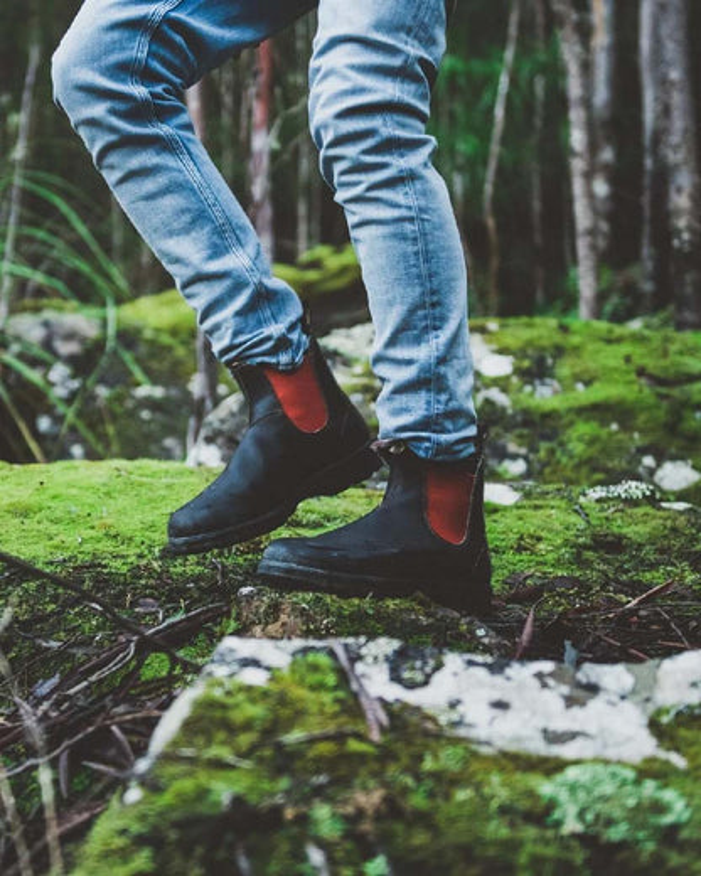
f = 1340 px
**Question:** For this image, is the camera closer to the stone at (56, 332) or not, when compared with the black leather boot at (401, 541)?
**Answer:** no

**Question:** Of the spot at pixel (272, 742) and the boot sole at (383, 585), which sits deeper in the scene?
**Answer:** the boot sole at (383, 585)

**Question:** how far away is the spot at pixel (19, 585) from the camera in this shot
[centimeters]
**Answer:** 173 centimetres

**Question:** At what distance from the camera does the spot at pixel (231, 676) appear? [centimeters]
**Answer:** 132 centimetres

**Question:** Estimate the camera's range to the spot at pixel (518, 705). [centimeters]
**Answer:** 131 centimetres

